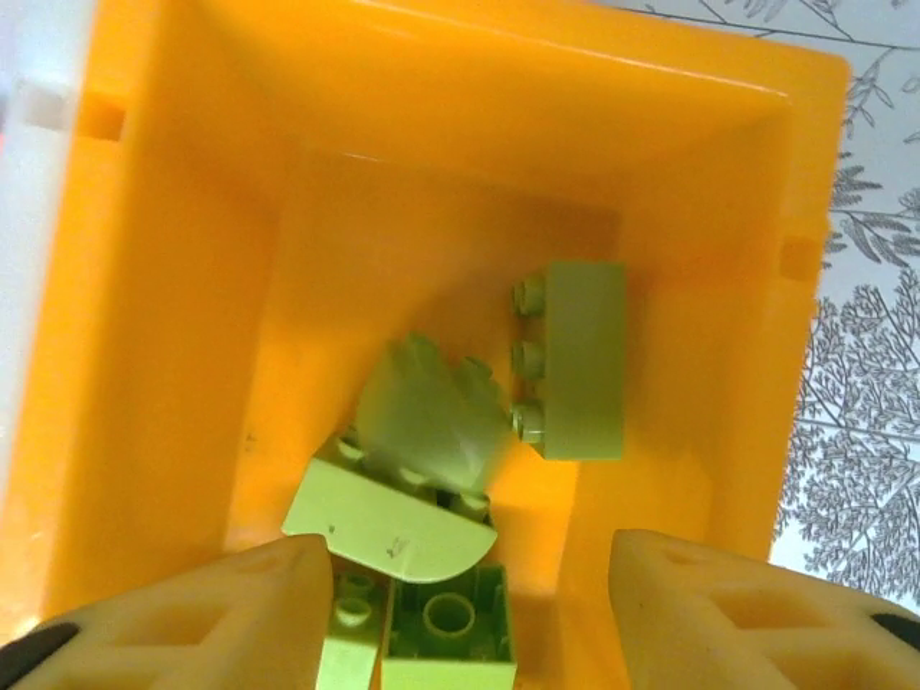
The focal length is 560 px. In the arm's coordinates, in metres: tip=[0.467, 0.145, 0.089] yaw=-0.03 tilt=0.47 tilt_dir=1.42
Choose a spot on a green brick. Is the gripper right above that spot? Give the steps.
Green brick: at (381, 516)
Spot straight below the gripper: (459, 501)
Error right in the picture ~ -0.018 m
Error up in the picture ~ -0.003 m
Picture right, in the arm's axes = (cos(yaw), sin(yaw)) = (cos(-0.03), sin(-0.03)) = (1.000, -0.030)
Picture up, in the arm's axes = (-sin(yaw), cos(yaw)) = (0.030, 1.000)
Move = error right * picture right + error up * picture up = -0.018 * (1.000, -0.030) + (-0.003) * (0.030, 1.000) = (-0.018, -0.002) m
Goal = tip + move = (0.467, 0.145) + (-0.018, -0.002) = (0.449, 0.143) m
Length of the move = sqrt((-0.018)**2 + (-0.002)**2) = 0.018 m
Lined up (within 0.02 m)? 0.018 < 0.02, so yes
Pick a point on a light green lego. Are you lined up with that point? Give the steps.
Light green lego: at (569, 351)
Spot straight below the gripper: (459, 501)
Error right in the picture ~ 0.027 m
Error up in the picture ~ 0.035 m
Picture right, in the arm's axes = (cos(yaw), sin(yaw)) = (cos(-0.03), sin(-0.03)) = (1.000, -0.030)
Picture up, in the arm's axes = (-sin(yaw), cos(yaw)) = (0.030, 1.000)
Move = error right * picture right + error up * picture up = 0.027 * (1.000, -0.030) + 0.035 * (0.030, 1.000) = (0.028, 0.034) m
Goal = tip + move = (0.467, 0.145) + (0.028, 0.034) = (0.495, 0.179) m
Length of the move = sqrt(0.028**2 + 0.034**2) = 0.044 m
Lined up (within 0.02 m)? 0.044 >= 0.02, so no
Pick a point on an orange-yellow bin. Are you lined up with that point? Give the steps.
Orange-yellow bin: at (308, 180)
Spot straight below the gripper: (459, 501)
Error right in the picture ~ -0.040 m
Error up in the picture ~ 0.085 m
Picture right, in the arm's axes = (cos(yaw), sin(yaw)) = (cos(-0.03), sin(-0.03)) = (1.000, -0.030)
Picture up, in the arm's axes = (-sin(yaw), cos(yaw)) = (0.030, 1.000)
Move = error right * picture right + error up * picture up = -0.040 * (1.000, -0.030) + 0.085 * (0.030, 1.000) = (-0.037, 0.086) m
Goal = tip + move = (0.467, 0.145) + (-0.037, 0.086) = (0.430, 0.231) m
Length of the move = sqrt((-0.037)**2 + 0.086**2) = 0.094 m
Lined up (within 0.02 m)? 0.094 >= 0.02, so no
